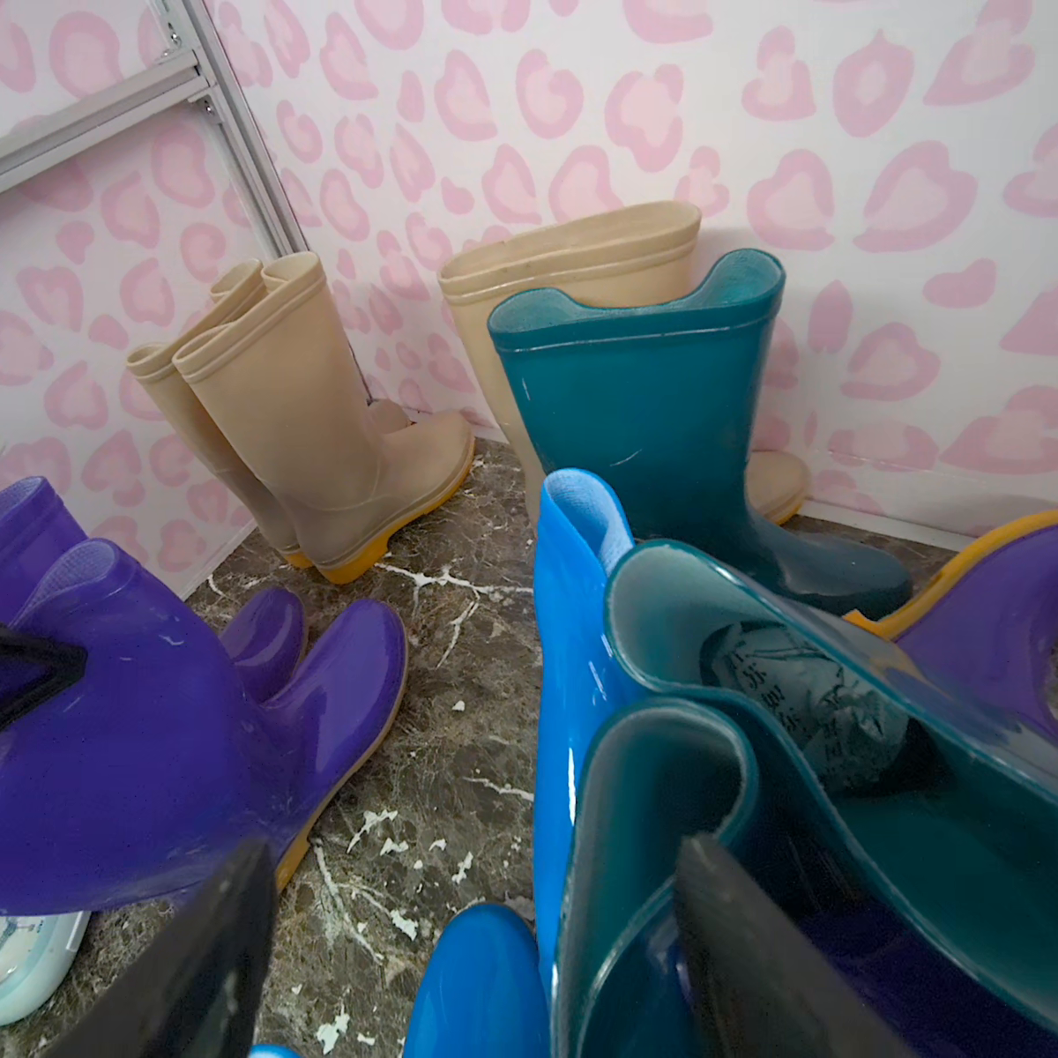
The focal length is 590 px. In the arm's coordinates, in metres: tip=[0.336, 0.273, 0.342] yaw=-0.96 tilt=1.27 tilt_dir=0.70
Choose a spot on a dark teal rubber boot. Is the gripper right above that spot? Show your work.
Dark teal rubber boot: pixel (637, 871)
Where the gripper would land: (548, 967)
Gap right in the image ≈ 0.024 m
Gap up in the image ≈ 0.015 m
Image right, in the arm's axes = (cos(yaw), sin(yaw)) = (cos(-0.96), sin(-0.96)) = (0.574, -0.819)
Image up, in the arm's axes = (-sin(yaw), cos(yaw)) = (0.819, 0.574)
Move = gap right × image right + gap up × image up = 0.024 × (0.574, -0.819) + 0.015 × (0.819, 0.574) = (0.026, -0.011) m
Goal = tip + move = (0.336, 0.273) + (0.026, -0.011) = (0.362, 0.262) m
Length of the move = √(0.026² + (-0.011)²) = 0.028 m
Lined up (within 0.02 m)? 0.028 ≥ 0.02, so no
